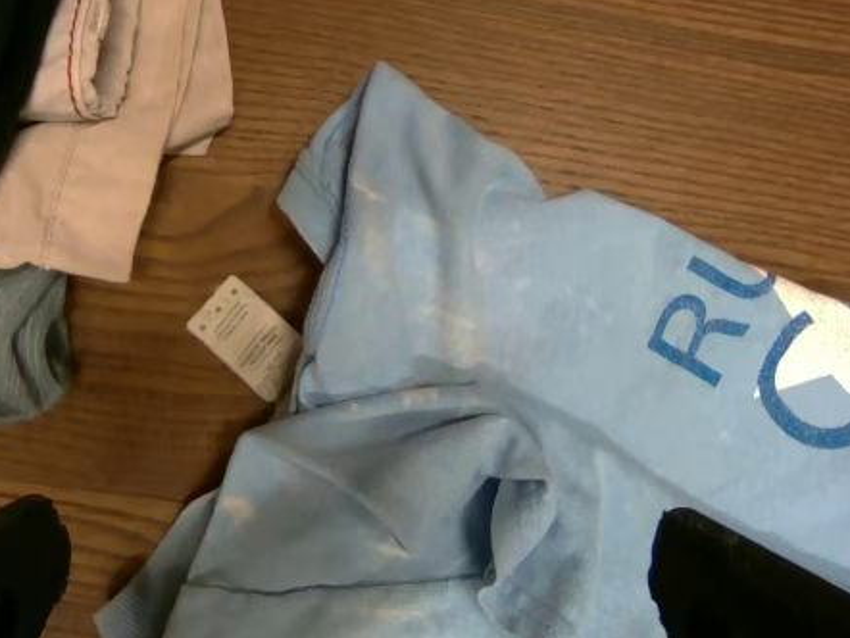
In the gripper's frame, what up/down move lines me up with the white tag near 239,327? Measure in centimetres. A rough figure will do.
down by 4cm
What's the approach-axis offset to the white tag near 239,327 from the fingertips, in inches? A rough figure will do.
approx. 5in
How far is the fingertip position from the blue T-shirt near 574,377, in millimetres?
approx. 167mm
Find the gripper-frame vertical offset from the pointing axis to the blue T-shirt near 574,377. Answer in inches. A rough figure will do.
down by 2in
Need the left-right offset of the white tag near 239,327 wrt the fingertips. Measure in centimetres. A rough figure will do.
left by 4cm
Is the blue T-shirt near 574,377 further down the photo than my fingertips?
no
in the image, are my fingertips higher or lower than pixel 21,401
lower
